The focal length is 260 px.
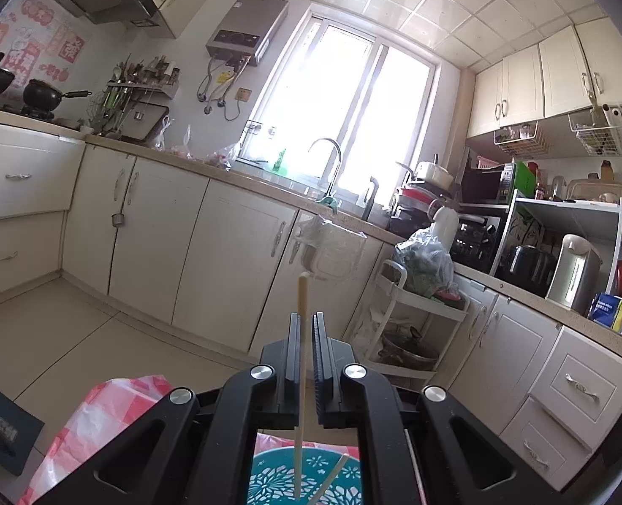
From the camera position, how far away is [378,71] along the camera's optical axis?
1490 millimetres

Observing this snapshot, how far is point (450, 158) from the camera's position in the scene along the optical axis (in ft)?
4.803

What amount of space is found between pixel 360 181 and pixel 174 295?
1259 mm

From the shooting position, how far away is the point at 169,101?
126.2 centimetres

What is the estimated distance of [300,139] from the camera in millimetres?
1508

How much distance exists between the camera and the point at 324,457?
157 mm

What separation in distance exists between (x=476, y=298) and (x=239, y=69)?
169.8 centimetres

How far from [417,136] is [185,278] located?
1.678m

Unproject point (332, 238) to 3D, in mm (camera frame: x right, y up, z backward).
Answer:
(71, 48, -859)

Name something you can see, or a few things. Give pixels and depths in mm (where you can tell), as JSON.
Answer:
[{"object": "sink tap", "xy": [339, 164], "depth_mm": 1421}, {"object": "pale wooden chopstick", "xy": [302, 302]}, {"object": "white trolley", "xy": [410, 319], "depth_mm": 1067}, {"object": "teal cut-out holder", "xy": [275, 487]}]

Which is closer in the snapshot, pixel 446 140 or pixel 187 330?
pixel 187 330

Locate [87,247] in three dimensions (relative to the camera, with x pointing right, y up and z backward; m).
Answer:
(-1.041, 0.027, -0.883)

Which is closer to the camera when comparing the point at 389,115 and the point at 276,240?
the point at 276,240

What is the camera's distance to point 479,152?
1.459 m

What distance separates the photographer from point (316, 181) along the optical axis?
1562mm

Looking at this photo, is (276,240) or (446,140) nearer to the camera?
(276,240)

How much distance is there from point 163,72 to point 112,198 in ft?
3.065

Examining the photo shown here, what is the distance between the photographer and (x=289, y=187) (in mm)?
1517
